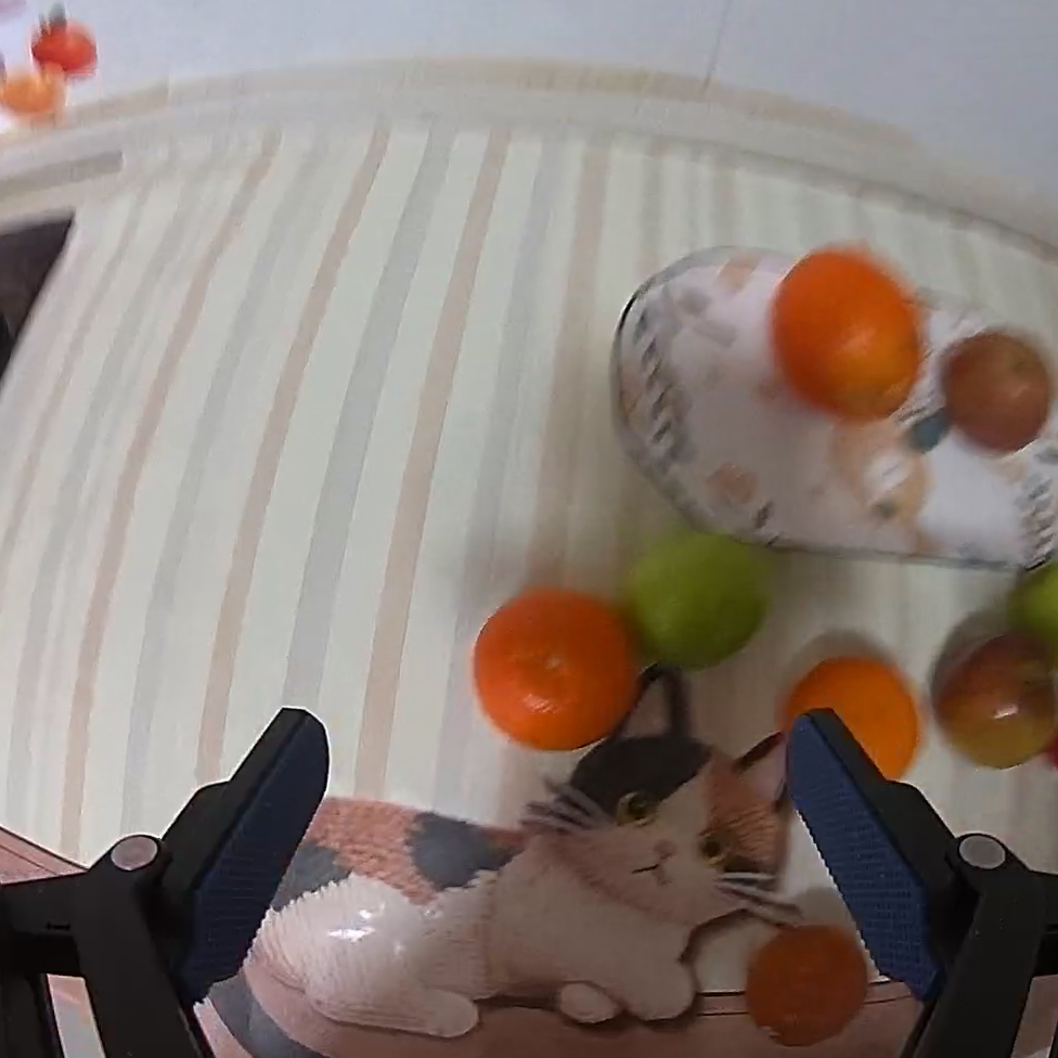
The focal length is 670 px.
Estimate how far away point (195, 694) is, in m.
0.27
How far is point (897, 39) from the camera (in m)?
0.27
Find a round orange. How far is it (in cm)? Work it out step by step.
Position in the image: (551, 662)
Edges: (473, 669), (636, 669)
Size in pixels = 636 - 473 = 163 px
Physical size ≈ 6.1 cm
Distance from the camera = focal length × physical size / size in pixels = 670 × 6.1 / 163 = 25.1 cm
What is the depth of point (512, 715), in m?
0.24
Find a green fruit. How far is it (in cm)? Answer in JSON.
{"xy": [696, 594], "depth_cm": 24.2}
